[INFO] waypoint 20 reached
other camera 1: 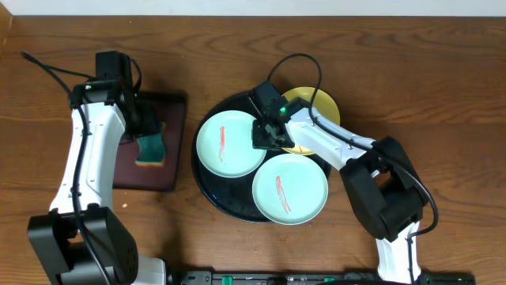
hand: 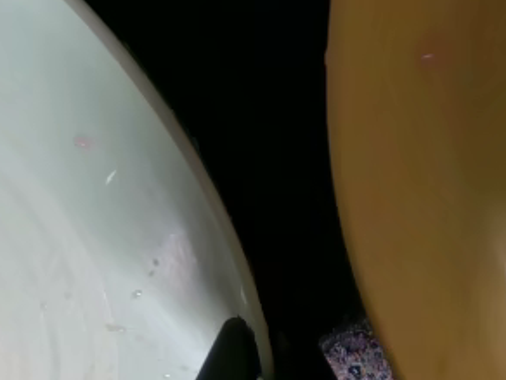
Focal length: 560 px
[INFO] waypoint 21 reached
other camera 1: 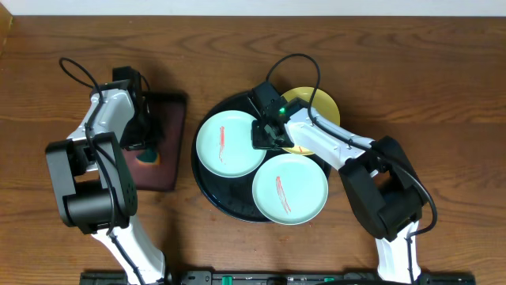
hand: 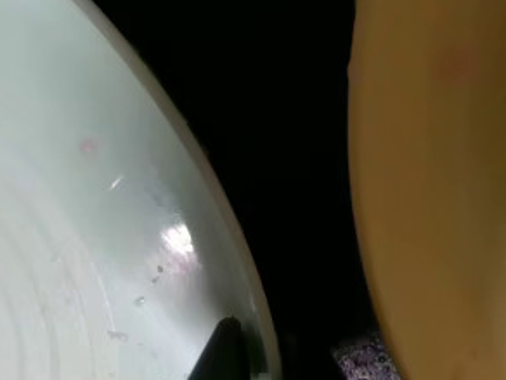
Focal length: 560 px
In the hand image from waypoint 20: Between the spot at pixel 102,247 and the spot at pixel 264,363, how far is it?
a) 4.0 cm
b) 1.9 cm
a)
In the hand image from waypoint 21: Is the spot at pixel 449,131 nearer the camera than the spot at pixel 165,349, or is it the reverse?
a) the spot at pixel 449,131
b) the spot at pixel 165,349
a)
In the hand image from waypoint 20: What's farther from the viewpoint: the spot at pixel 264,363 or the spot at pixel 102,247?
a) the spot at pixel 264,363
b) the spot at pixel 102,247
b)
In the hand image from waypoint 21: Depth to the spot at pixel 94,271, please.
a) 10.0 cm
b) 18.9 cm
a)
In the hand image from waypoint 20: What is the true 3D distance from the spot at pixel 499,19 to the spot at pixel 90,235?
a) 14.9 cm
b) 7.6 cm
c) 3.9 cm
b)
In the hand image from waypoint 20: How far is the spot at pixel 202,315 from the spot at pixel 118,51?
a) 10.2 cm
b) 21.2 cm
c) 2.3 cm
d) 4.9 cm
d)
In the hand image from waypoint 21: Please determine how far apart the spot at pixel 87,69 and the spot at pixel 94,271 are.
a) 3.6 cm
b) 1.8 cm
a)
